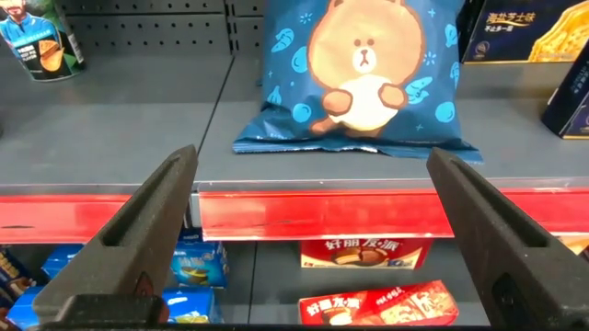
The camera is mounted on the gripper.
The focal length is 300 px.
* **camera depth of the spot at (545, 28):** 37.1 cm.
* **the spot at (211, 309) observed depth:** 42.9 cm.
* **the spot at (442, 276) observed depth:** 57.8 cm.
* **the spot at (566, 132) depth (from camera):** 26.4 cm.
* **distance from camera to the spot at (379, 268):** 59.0 cm.
* **depth at the spot at (94, 293):** 6.1 cm.
